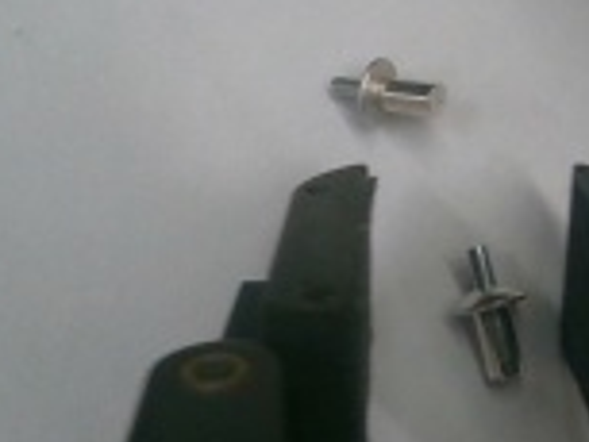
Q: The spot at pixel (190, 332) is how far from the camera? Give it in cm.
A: 11 centimetres
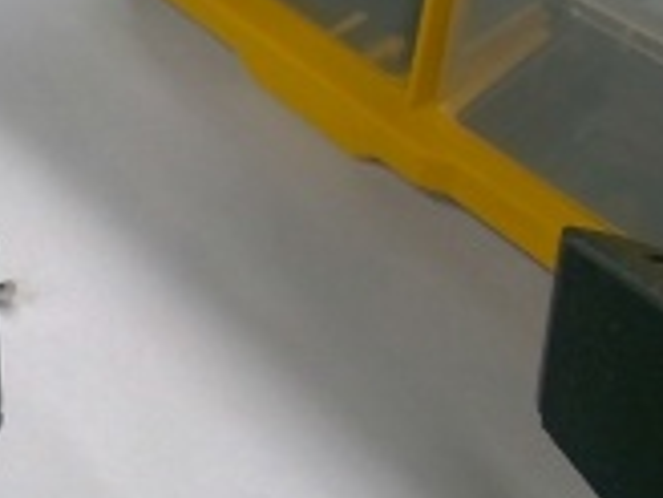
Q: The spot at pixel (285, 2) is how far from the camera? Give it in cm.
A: 29 centimetres
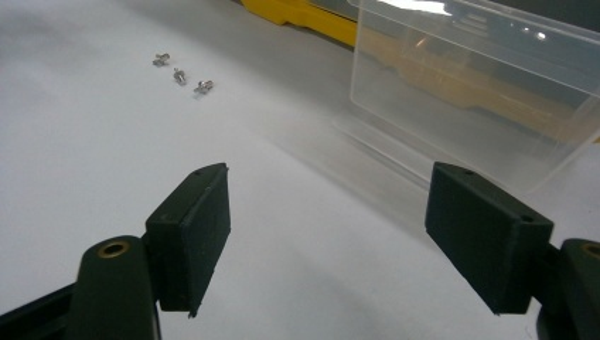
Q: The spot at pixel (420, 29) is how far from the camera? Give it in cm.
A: 13 centimetres
